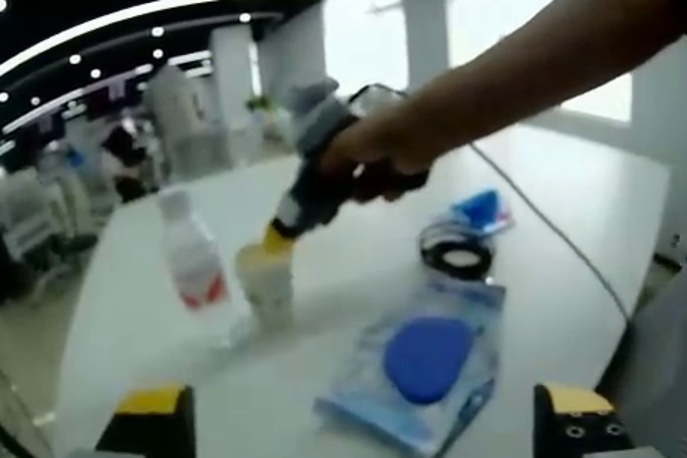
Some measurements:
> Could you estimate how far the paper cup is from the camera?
0.302 meters
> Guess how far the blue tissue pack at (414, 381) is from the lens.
0.254 meters
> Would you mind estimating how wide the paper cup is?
0.053 meters
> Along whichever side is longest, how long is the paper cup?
0.086 meters
